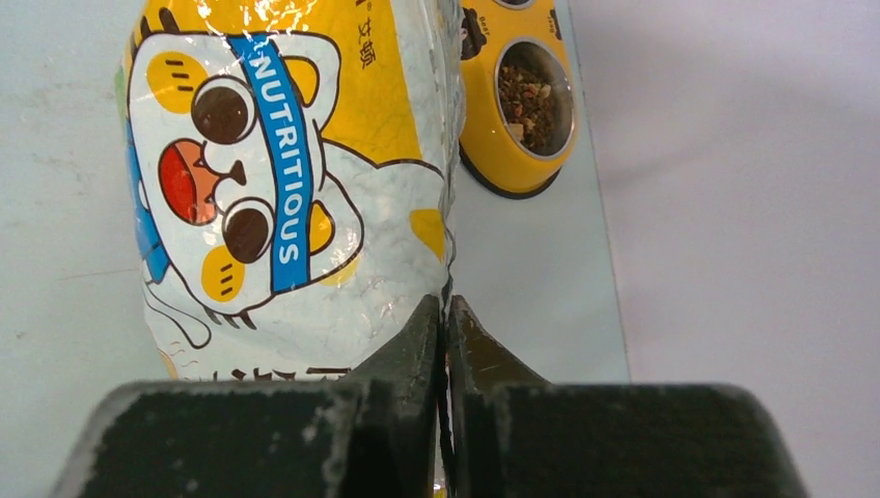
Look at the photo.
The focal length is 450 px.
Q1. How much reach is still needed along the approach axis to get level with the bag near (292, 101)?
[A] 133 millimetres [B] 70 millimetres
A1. B

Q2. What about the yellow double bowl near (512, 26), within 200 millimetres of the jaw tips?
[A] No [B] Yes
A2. A

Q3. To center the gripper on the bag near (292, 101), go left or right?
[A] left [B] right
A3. A

